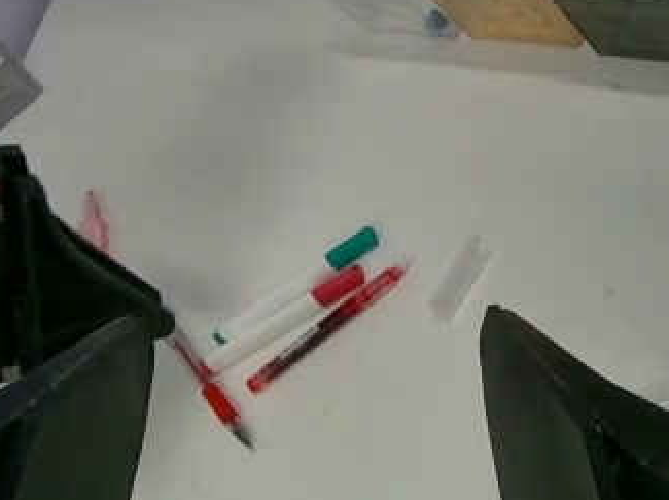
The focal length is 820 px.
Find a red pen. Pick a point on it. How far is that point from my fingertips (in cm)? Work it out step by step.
Where the fingertips would meet: at (314, 330), depth: about 14.9 cm
Red pen: at (388, 278), depth: about 43.7 cm
Forward = object depth - fingertip depth = 43.7 - 14.9 = 28.8 cm
Right of the fingertips: about 2.9 cm
Down from the fingertips: about 1.0 cm
Straight-line distance = sqrt(forward^2 + right^2 + down^2) = sqrt(28.8^2 + 2.9^2 + 1.0^2) = 29.0 cm
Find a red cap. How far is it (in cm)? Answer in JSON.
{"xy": [342, 284], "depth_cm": 45.4}
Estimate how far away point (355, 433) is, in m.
0.420
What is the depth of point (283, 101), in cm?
55.2
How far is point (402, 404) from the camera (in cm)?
40.8
